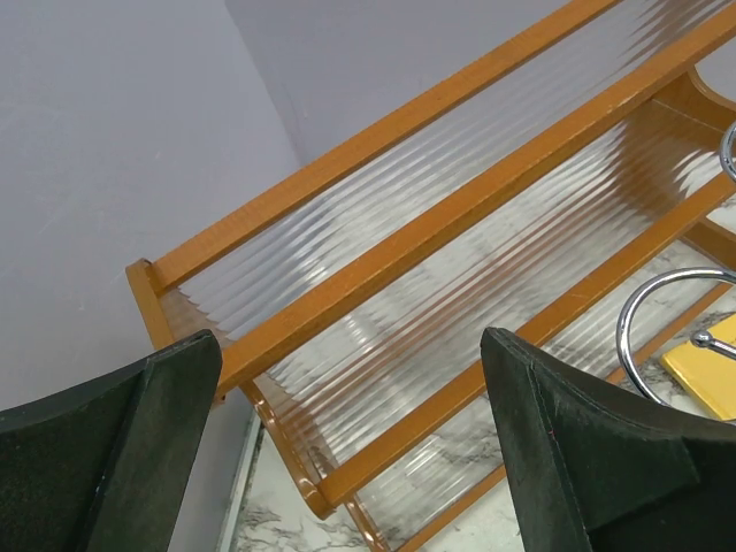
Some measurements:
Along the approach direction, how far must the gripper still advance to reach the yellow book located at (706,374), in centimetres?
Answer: About 12.4 centimetres along the axis.
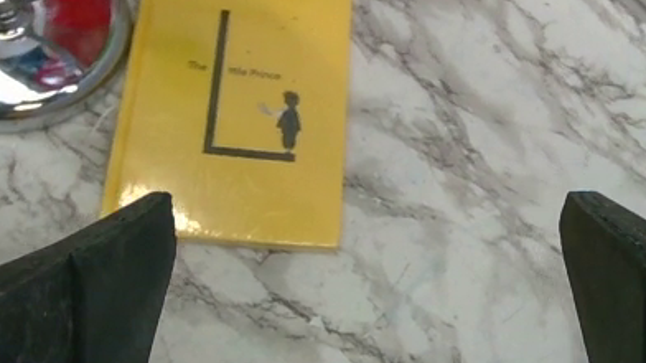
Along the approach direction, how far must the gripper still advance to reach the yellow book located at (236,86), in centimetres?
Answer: About 22.2 centimetres along the axis.
